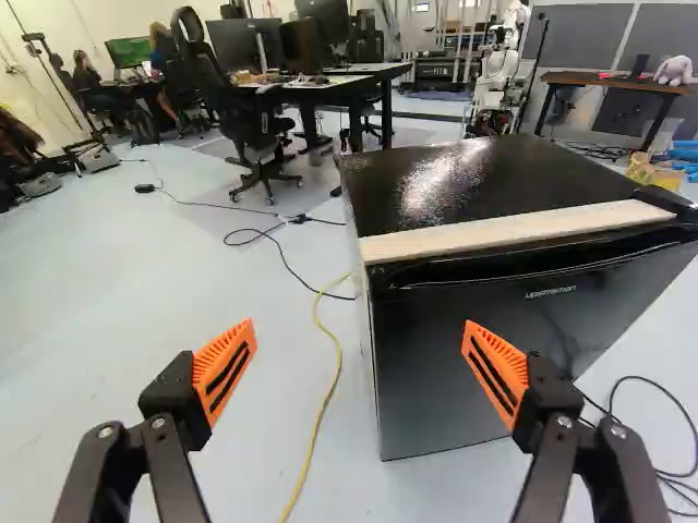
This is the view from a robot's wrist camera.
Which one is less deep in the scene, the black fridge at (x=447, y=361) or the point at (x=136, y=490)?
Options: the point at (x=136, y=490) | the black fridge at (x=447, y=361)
the black fridge at (x=447, y=361)

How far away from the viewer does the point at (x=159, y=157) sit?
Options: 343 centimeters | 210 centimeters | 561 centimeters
343 centimeters

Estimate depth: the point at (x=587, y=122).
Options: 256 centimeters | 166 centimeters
256 centimeters

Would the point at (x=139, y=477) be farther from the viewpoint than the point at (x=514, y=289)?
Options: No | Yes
No

